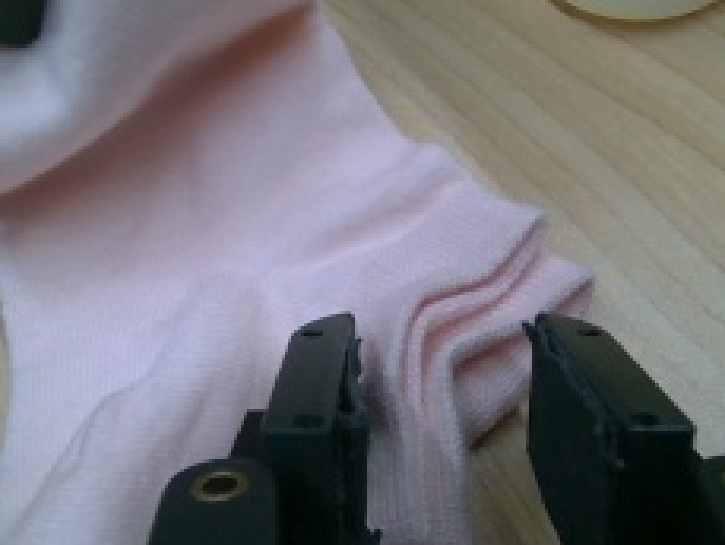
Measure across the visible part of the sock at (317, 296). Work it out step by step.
True size ≈ 9.7 cm
Opposite edges: (1, 296), (584, 296)
Size in the image = 584 − 1 = 583 px
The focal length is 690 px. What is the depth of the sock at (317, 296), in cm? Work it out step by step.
Distance = focal length × true size ÷ size in the image = 690 × 9.7 ÷ 583 = 11.5 cm
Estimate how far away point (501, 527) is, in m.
0.10
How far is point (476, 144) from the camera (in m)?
0.14
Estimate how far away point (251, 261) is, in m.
0.11
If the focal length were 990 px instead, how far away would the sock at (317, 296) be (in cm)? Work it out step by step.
Distance = focal length × true size ÷ size in the image = 990 × 9.7 ÷ 583 = 16.5 cm
